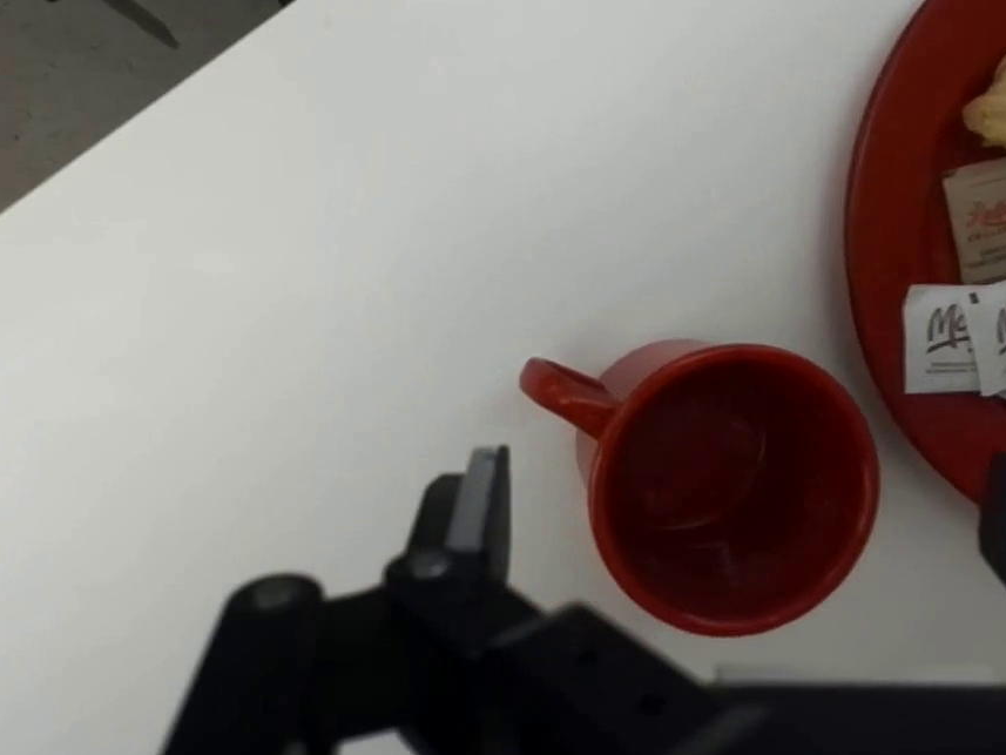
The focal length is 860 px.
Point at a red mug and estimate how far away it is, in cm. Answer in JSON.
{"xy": [727, 451], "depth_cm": 34.6}
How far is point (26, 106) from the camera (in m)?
1.167
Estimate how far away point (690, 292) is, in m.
0.343
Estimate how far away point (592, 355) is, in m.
0.341
